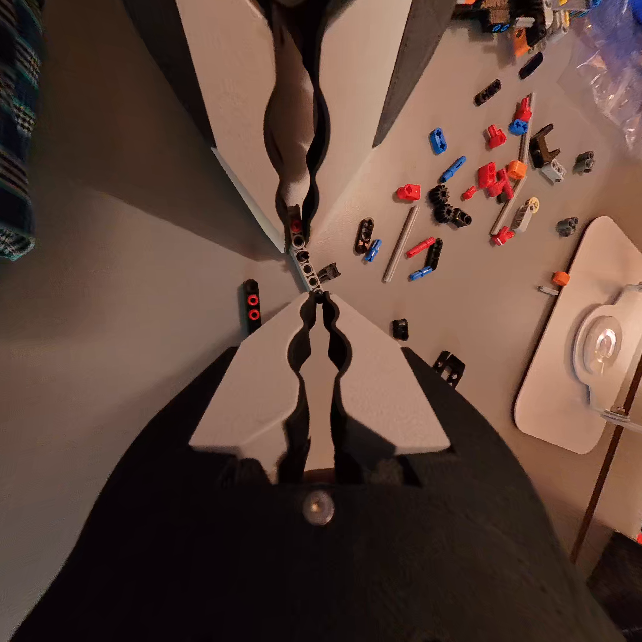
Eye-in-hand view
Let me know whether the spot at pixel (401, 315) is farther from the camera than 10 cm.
yes

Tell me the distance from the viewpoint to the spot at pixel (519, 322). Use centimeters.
24.4 cm

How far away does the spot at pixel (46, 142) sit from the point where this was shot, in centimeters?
11.7 cm

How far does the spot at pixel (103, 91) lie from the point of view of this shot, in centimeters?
12.1 cm

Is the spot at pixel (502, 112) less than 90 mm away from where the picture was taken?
no

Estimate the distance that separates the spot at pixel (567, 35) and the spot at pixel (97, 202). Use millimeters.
362 mm

